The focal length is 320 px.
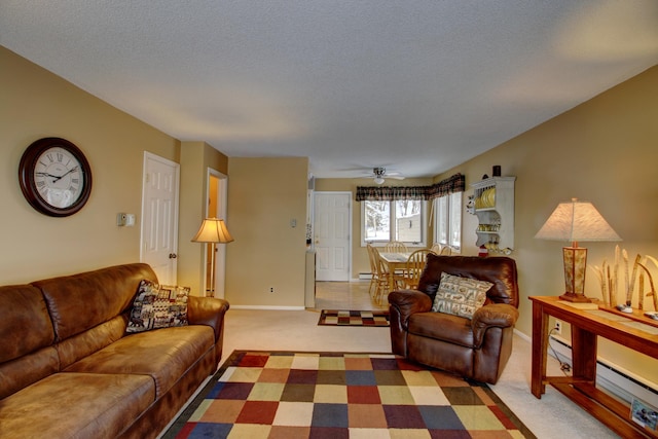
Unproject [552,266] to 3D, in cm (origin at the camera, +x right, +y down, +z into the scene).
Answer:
(213, 45, 300)

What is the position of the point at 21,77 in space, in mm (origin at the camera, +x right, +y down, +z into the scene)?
(-1933, -891, 1980)

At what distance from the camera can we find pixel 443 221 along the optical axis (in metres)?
6.19

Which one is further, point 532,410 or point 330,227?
point 330,227

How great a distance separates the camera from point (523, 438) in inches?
72.4

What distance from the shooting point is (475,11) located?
151 cm

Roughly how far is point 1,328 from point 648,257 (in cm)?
371

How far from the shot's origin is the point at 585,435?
1.90 meters

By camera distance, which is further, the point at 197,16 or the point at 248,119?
the point at 248,119

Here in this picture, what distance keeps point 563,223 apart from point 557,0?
1.39 m

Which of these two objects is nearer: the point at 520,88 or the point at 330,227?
the point at 520,88

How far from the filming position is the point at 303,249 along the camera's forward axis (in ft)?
15.2

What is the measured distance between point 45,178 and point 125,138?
93 cm

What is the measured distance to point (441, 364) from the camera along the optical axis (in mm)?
2590

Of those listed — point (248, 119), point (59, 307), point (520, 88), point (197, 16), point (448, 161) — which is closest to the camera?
point (197, 16)

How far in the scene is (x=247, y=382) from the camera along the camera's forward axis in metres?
2.44

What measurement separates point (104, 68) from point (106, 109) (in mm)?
720

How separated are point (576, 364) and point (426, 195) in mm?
4654

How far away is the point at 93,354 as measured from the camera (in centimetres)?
202

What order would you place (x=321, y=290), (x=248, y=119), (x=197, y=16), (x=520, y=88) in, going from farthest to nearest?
(x=321, y=290)
(x=248, y=119)
(x=520, y=88)
(x=197, y=16)

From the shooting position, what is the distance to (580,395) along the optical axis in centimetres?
213

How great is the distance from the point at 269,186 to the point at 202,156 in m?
1.09

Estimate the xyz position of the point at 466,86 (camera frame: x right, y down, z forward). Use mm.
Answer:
(1015, -980, 2332)
